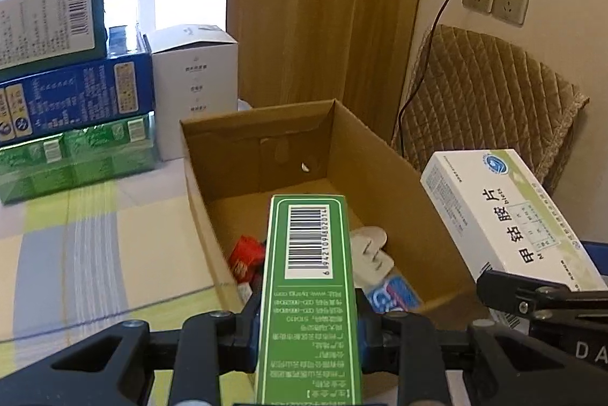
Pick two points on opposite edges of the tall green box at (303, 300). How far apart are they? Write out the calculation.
Actual size ~ 2.9 cm
Endpoints: (261, 300), (356, 300)
Size in the image = 356 - 261 = 95 px
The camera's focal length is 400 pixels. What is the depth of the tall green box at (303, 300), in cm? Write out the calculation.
Depth = focal length * actual size / size in the image = 400 * 2.9 / 95 = 12.2 cm
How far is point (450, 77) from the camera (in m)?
0.813
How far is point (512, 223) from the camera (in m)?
0.202
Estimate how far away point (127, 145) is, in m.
0.529
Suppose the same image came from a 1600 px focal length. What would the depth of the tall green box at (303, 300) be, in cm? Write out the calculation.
Depth = focal length * actual size / size in the image = 1600 * 2.9 / 95 = 48.8 cm
